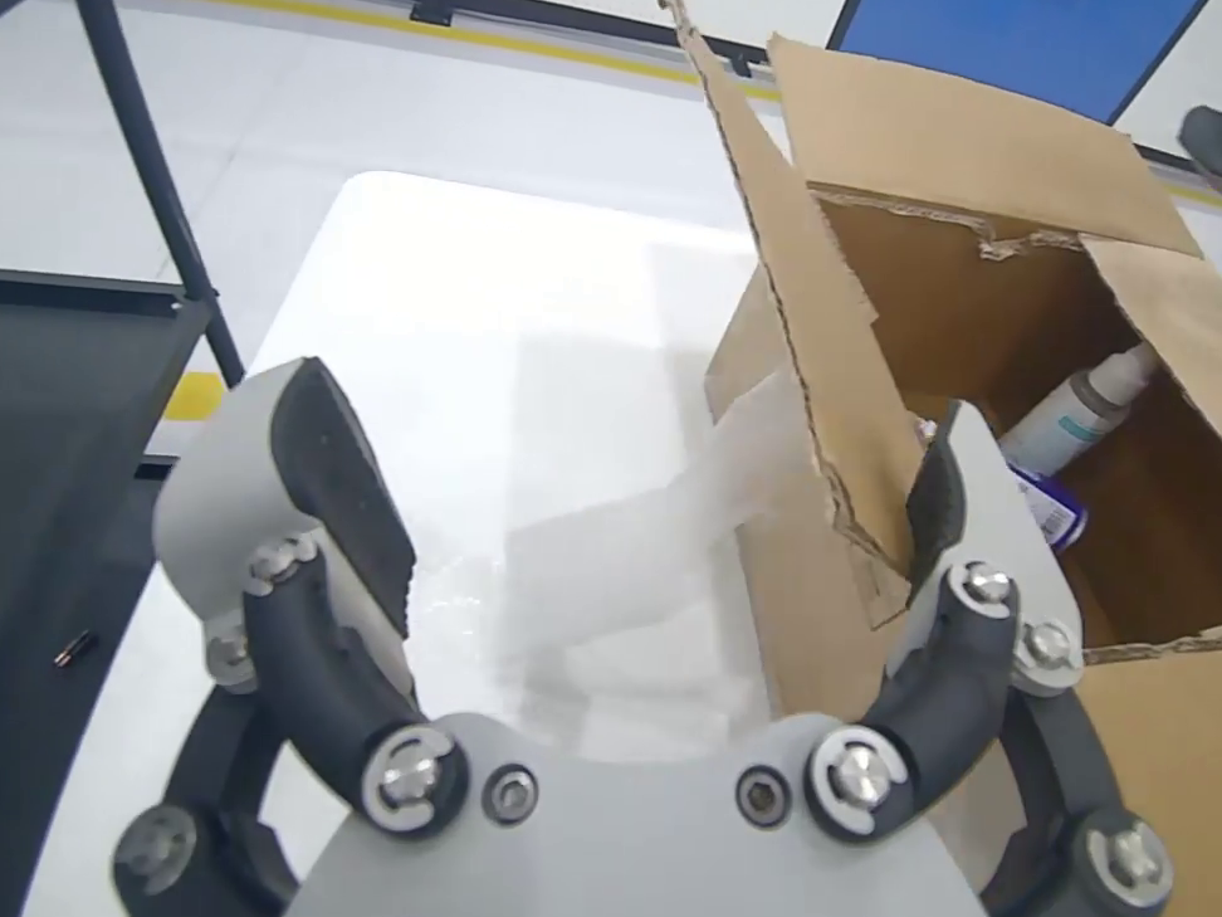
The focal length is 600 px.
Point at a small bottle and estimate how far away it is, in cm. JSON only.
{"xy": [1090, 401], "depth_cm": 34.8}
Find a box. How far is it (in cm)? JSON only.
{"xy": [951, 235], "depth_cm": 34.0}
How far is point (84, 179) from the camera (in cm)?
120.2
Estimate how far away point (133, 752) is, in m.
0.22
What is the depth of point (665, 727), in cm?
27.6
